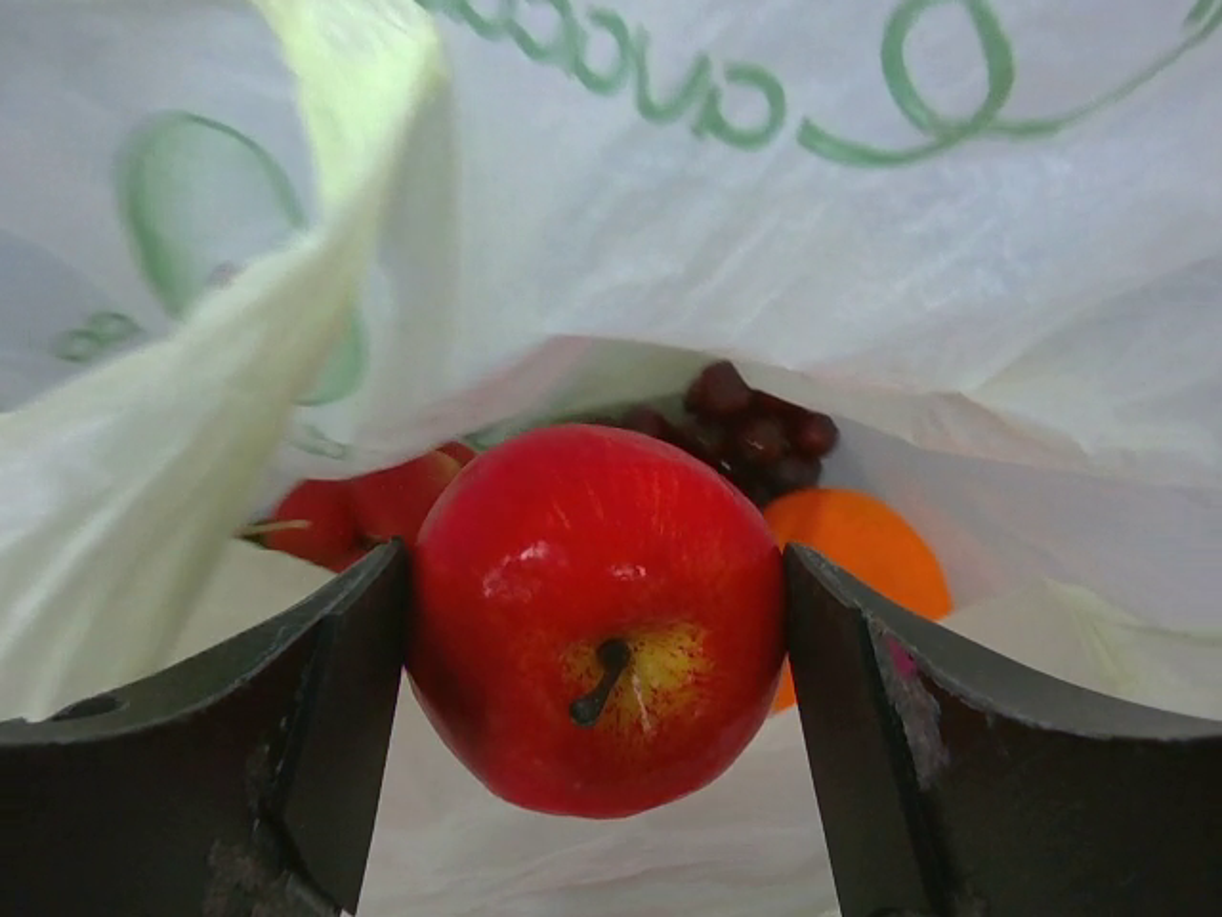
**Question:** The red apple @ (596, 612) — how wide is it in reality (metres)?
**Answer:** 0.066

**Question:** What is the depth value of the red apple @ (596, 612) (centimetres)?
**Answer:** 12.1

